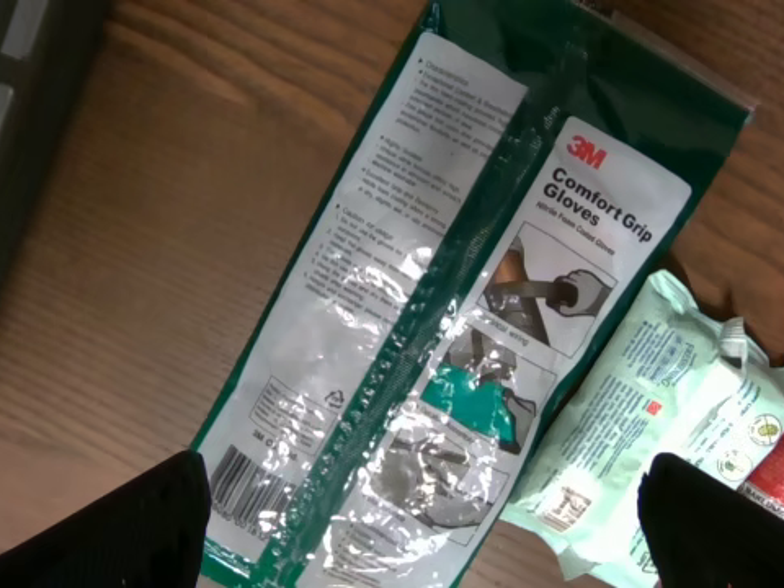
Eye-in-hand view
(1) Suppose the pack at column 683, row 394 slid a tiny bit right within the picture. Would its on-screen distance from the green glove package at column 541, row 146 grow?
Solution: yes
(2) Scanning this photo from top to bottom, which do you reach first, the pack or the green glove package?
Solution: the green glove package
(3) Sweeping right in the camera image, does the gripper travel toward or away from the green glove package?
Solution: toward
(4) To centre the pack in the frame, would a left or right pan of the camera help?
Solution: right
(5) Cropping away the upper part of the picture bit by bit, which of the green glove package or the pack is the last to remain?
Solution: the pack
